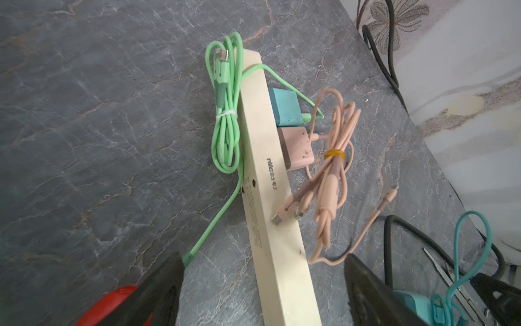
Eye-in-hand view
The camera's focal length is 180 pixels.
Vertically, in the tool's frame, how far is it from the tool tip's line to the power strip near (264,157)?
Answer:
0.025 m up
Determine if the end effector, advanced 0.1 m along its pointing direction, would still be short of the power strip near (264,157).
Answer:
No
